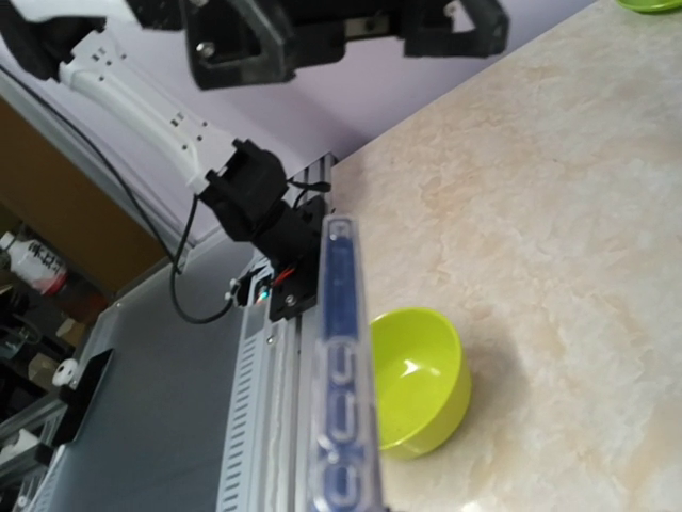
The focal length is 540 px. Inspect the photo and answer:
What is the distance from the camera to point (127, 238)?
176.3cm

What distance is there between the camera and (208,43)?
0.200 meters

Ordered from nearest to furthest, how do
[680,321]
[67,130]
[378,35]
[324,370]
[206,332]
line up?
[324,370] < [378,35] < [680,321] < [206,332] < [67,130]

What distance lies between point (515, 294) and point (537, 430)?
11.7 cm

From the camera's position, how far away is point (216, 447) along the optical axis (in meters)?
0.502

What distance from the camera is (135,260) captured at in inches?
70.42

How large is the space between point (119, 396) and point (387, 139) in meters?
0.505

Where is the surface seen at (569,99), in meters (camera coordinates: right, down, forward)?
(0.240, -0.160, 0.521)

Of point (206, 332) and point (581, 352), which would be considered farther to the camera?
point (206, 332)

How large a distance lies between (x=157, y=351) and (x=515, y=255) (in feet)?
1.656

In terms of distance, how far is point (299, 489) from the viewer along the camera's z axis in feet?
1.331

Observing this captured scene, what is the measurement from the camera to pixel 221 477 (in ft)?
1.537

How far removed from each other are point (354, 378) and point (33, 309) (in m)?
3.672

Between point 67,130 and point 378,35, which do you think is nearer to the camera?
point 378,35

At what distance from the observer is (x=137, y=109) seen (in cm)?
49.8

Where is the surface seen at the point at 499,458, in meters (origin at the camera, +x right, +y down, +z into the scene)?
(0.103, 0.127, 0.323)

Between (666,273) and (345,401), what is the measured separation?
32.8 cm

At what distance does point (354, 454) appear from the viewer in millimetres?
76

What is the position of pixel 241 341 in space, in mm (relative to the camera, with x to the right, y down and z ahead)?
(-106, 96, 601)

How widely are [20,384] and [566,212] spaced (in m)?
3.680

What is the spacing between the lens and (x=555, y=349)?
35.0 cm

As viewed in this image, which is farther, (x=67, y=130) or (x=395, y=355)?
(x=67, y=130)

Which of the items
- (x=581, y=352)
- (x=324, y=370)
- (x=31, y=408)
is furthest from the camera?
(x=31, y=408)
